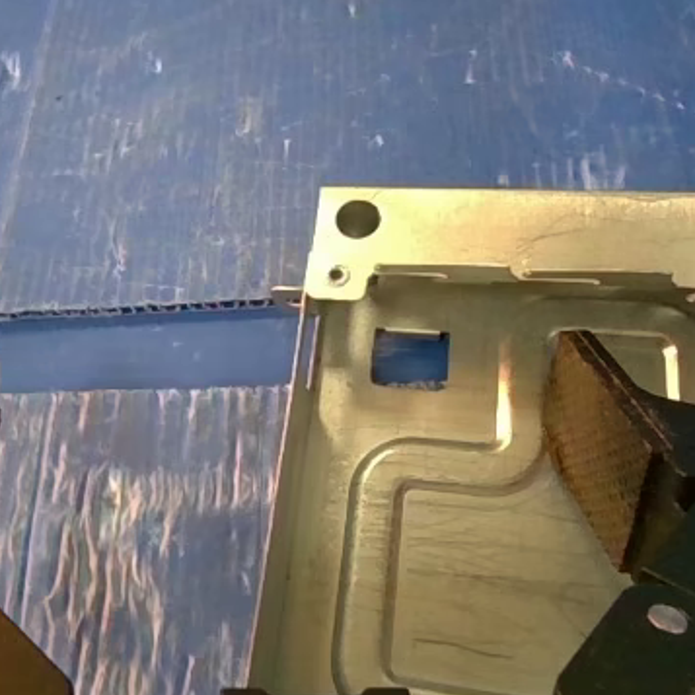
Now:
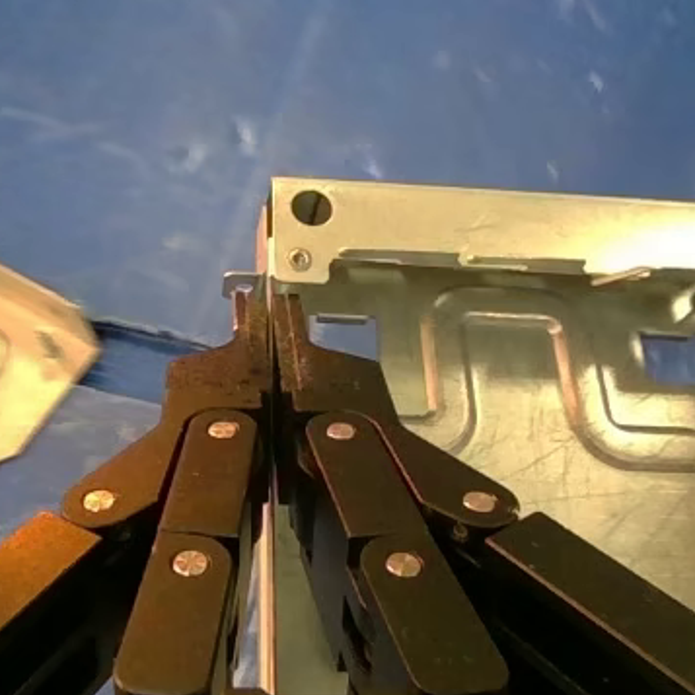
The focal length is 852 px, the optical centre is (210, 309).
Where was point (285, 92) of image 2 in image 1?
[48, 11]
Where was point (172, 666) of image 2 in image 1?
on the gripper
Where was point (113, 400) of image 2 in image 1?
out of view
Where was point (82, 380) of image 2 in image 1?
out of view
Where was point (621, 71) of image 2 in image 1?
out of view
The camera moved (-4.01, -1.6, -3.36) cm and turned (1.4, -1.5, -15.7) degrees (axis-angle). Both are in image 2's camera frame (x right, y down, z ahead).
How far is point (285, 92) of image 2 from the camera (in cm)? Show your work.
In image 1: (48, 11)
Lens distortion: small
Without the rotation = (48, 11) rotated by (-1.4, 1.5, 15.7) degrees = (155, 6)
Disparity in x = 155 - 285 = -130 px
Pixels from centre = 155 - 210 = -55 px
Depth = (focal length · move right - pixels from centre · move ahead) / disparity = (852 · (-4.01) - (-55) · (-3.36)) / (-130) = (-3416.52 - 184.8) / (-130) = -3601.32 / (-130) = 27.7 cm
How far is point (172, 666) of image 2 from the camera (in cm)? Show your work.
In image 1: it moves with the camera, so can't triangulate
Depth by eye ≈ 7.5 cm
